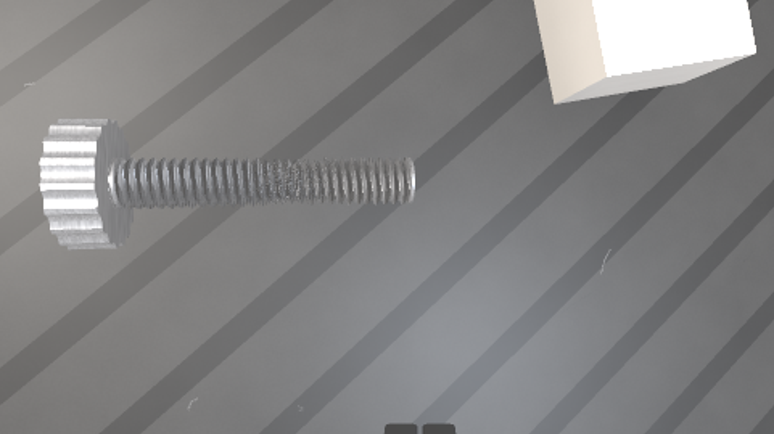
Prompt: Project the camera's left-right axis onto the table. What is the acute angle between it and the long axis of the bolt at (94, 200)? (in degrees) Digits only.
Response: 2

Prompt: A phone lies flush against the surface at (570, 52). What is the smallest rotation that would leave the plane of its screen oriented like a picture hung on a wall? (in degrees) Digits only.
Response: 0

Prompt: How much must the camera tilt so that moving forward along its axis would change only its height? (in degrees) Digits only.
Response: 10

